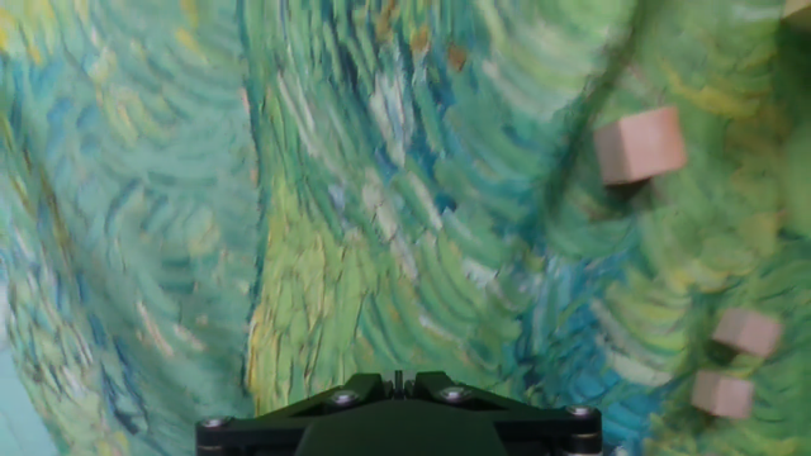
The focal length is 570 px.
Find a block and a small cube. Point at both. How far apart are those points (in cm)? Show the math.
Block: pixel (748, 331), depth: about 30.9 cm
Small cube: pixel (640, 141), depth: about 28.8 cm
Difference in the image plane: about 11.9 cm
Depth difference = 30.9 - 28.8 = 2.1 cm
Total distance = sqrt(difference in the image plane^2 + depth difference^2) = sqrt(11.9^2 + 2.1^2) = 12.1 cm
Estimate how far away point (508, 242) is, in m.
0.307
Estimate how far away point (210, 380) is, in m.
0.287
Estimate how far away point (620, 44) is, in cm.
31.3
